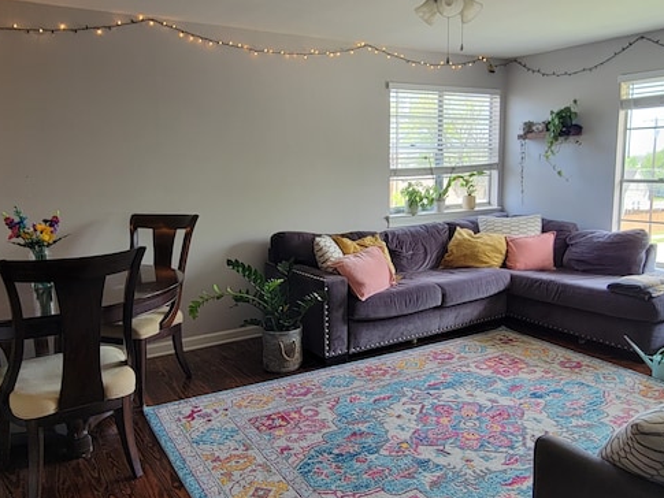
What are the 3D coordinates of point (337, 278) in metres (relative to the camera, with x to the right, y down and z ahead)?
(0.04, 0.21, 3.85)

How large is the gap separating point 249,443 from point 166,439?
44 centimetres

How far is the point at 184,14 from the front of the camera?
381cm

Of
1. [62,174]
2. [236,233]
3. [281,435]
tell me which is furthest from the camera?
[236,233]

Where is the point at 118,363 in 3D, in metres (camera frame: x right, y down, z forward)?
(-0.99, 0.53, 2.61)

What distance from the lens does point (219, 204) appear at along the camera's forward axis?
4.32 m

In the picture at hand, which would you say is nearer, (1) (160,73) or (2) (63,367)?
(2) (63,367)

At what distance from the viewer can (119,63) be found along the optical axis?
3850 mm

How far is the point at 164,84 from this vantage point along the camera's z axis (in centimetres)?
401

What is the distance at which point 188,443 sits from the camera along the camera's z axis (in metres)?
2.84

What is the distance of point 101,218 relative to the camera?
3891mm

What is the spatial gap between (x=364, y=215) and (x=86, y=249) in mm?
2349

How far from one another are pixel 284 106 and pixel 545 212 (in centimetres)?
294

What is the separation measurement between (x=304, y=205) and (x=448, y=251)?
138 centimetres

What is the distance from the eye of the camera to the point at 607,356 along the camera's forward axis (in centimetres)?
392

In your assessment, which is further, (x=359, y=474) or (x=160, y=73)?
(x=160, y=73)

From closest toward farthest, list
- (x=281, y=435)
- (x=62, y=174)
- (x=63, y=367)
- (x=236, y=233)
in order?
(x=63, y=367) → (x=281, y=435) → (x=62, y=174) → (x=236, y=233)

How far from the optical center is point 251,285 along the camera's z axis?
450cm

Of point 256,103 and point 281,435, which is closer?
point 281,435

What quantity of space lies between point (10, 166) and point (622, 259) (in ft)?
15.0

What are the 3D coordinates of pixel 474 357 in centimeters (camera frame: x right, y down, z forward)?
(102, 78, 392)

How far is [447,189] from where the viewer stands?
18.4 feet

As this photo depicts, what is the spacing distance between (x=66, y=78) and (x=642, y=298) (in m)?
4.14
